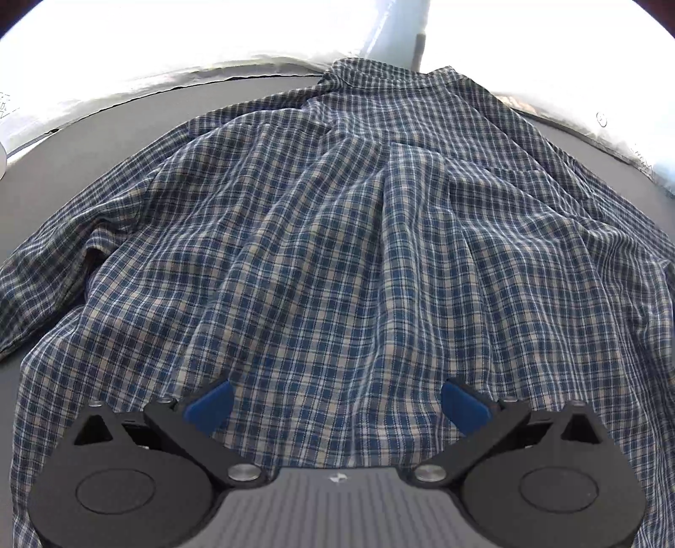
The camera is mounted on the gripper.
The spot at (403,95) further away than the spot at (160,272)? (Y/N)
Y
The spot at (235,487) — depth? Tell me briefly.
Roughly 5.6 centimeters from the viewpoint.
How far apart are the spot at (403,95) and the spot at (160,272) in real space, point to point? Tell me briefly.
It comes to 37.3 centimeters.
Tell me if the spot at (497,155) is beyond 10 centimeters from the camera. (Y/N)
Y
In this picture, how far from the camera is the spot at (411,41)? Tell me briefly.
About 28.7 centimeters from the camera.
